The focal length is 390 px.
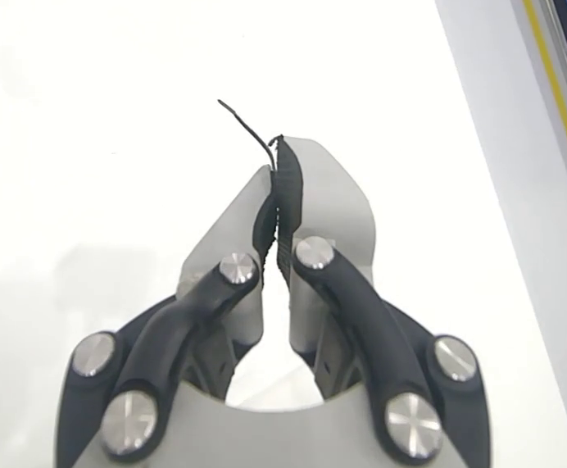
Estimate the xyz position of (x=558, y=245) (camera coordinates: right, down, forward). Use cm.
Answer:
(124.9, 3.3, 168.8)

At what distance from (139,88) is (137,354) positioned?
0.816 ft

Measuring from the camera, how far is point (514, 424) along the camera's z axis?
0.45 metres

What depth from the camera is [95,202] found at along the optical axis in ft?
0.83

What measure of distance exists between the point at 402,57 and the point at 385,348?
0.43 m

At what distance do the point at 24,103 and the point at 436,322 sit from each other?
415mm

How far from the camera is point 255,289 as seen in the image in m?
0.09

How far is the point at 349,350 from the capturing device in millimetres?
81

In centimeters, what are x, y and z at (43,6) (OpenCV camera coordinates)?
(-17.0, -16.1, 23.5)

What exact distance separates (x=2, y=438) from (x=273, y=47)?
34.3 cm

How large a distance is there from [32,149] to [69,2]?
114mm

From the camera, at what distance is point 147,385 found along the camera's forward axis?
0.07m

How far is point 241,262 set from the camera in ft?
0.29

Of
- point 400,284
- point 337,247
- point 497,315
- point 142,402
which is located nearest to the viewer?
point 142,402

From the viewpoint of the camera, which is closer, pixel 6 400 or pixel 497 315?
pixel 6 400

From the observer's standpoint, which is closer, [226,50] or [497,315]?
[226,50]

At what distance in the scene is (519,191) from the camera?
1.60 meters

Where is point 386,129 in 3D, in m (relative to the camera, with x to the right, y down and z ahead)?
(0.116, -0.117, 0.390)

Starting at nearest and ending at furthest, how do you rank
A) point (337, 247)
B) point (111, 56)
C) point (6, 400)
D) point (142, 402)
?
point (142, 402) → point (337, 247) → point (6, 400) → point (111, 56)

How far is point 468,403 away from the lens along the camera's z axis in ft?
0.24

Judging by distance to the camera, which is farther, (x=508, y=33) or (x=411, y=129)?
(x=508, y=33)

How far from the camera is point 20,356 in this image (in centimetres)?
23.3

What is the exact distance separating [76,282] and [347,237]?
0.21m
